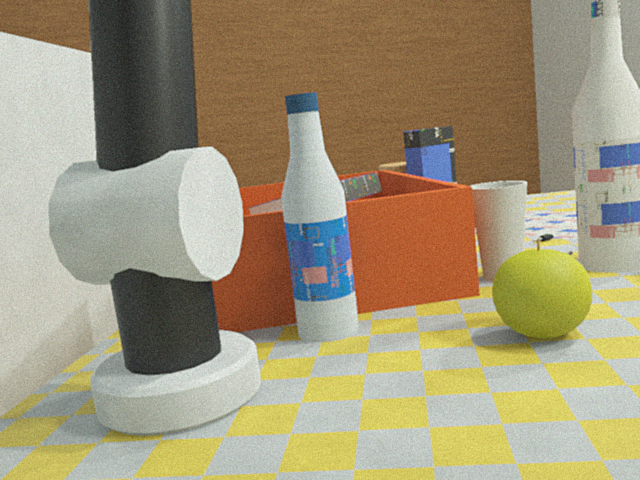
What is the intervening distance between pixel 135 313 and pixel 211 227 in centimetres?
8.2

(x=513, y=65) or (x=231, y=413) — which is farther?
(x=513, y=65)

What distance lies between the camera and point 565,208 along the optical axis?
1.142 meters

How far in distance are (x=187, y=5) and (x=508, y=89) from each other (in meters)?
3.844

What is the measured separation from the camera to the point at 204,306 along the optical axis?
449 mm

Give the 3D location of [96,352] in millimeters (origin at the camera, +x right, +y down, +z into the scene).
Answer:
(-230, 116, 616)

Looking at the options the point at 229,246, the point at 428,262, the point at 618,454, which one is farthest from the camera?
the point at 428,262

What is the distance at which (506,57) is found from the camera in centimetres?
392.0

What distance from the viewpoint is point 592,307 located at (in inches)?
22.68

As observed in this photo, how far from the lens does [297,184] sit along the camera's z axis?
0.549 metres

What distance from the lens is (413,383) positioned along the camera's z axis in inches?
17.91

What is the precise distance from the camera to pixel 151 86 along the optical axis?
1.381 feet

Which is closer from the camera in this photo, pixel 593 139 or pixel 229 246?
pixel 229 246

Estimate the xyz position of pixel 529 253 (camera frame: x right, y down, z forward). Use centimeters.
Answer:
(17.7, 1.1, 50.7)

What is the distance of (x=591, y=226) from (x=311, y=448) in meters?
0.468

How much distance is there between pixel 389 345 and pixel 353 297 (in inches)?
2.51

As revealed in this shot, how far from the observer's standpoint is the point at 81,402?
1.617 ft
